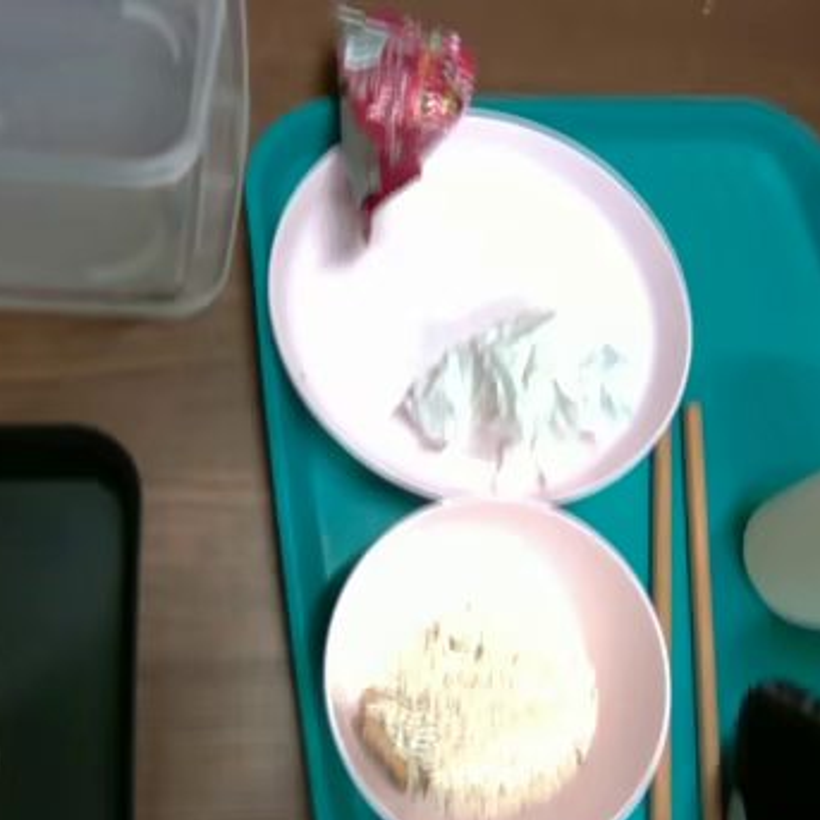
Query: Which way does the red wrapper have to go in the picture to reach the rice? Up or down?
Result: down
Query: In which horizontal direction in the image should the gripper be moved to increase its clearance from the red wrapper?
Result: left
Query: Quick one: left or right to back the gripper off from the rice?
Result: left
